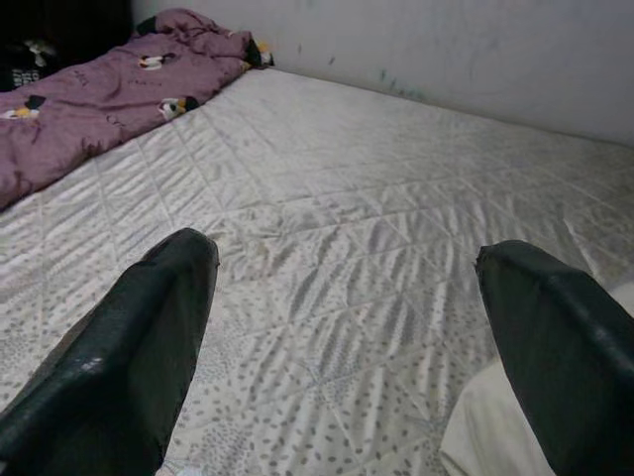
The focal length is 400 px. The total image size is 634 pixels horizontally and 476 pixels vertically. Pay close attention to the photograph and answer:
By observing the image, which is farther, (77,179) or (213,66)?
(213,66)

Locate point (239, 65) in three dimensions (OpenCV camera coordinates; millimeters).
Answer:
(-251, -558, 1330)

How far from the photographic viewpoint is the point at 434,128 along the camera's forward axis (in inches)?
46.20

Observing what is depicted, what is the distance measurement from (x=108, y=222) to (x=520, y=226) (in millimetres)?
785

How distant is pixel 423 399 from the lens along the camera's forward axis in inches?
19.45

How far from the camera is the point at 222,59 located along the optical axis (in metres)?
1.321

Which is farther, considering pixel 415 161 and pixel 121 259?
pixel 415 161

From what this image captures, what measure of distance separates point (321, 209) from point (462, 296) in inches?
11.92

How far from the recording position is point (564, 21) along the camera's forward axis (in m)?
1.112

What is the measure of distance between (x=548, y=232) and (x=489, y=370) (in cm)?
50.0

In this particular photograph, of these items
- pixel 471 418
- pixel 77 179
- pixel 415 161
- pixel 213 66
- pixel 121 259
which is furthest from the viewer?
pixel 213 66

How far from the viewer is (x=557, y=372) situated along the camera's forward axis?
0.072m

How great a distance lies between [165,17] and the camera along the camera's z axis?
55.82 inches

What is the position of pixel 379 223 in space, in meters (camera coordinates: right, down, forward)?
(0.124, -0.022, 0.774)

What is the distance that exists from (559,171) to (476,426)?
0.868 metres

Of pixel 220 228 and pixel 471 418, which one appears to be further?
pixel 220 228

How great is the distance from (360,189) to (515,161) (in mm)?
491

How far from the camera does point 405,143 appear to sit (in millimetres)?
1071

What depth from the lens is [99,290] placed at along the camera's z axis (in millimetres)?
576

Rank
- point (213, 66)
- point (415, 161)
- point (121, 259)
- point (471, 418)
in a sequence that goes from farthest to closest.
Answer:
point (213, 66) > point (415, 161) > point (121, 259) > point (471, 418)

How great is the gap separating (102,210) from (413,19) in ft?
3.467

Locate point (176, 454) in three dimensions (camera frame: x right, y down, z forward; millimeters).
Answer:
(-142, 225, 415)

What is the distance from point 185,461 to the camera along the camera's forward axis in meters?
0.411
